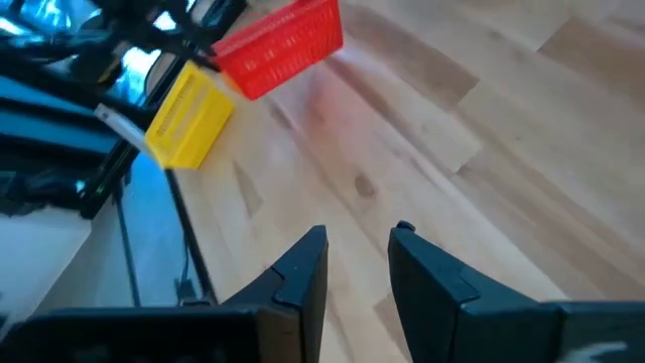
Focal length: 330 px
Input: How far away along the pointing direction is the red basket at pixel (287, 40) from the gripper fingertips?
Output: 29.3 cm
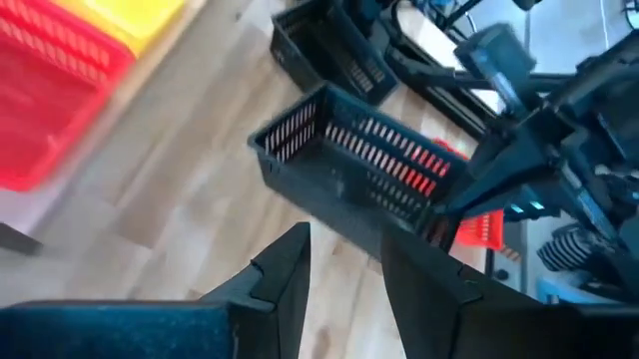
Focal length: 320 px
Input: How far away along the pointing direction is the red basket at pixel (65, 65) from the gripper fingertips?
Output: 17.8 cm
